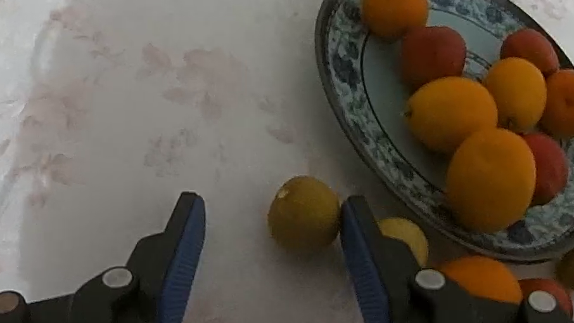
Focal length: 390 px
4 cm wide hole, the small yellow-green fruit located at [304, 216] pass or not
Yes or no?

yes

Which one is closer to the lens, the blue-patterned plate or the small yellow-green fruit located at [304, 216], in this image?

Of the blue-patterned plate and the small yellow-green fruit located at [304, 216], nearest the camera position is the small yellow-green fruit.

